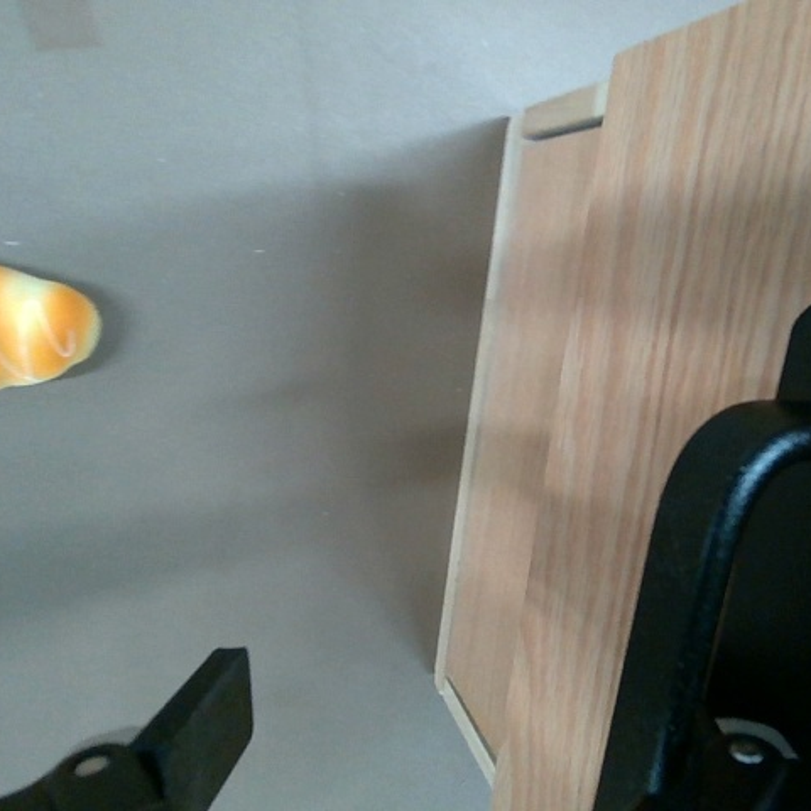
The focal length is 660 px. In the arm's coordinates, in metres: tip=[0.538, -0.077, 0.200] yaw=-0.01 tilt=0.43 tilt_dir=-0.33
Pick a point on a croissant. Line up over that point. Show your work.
Croissant: at (17, 328)
Going straight down, the gripper lands at: (308, 417)
Gap right in the picture ~ -0.110 m
Gap up in the picture ~ 0.058 m
Picture right, in the arm's axes = (cos(yaw), sin(yaw)) = (cos(-0.01), sin(-0.01)) = (1.000, -0.010)
Picture up, in the arm's axes = (-sin(yaw), cos(yaw)) = (0.010, 1.000)
Move = gap right * picture right + gap up * picture up = -0.110 * (1.000, -0.010) + 0.058 * (0.010, 1.000) = (-0.109, 0.059) m
Target = tip + move = (0.538, -0.077) + (-0.109, 0.059) = (0.429, -0.018) m
Length of the move = sqrt((-0.109)**2 + 0.059**2) = 0.124 m
Lined up before the move (within 0.02 m)? 0.124 >= 0.02, so no
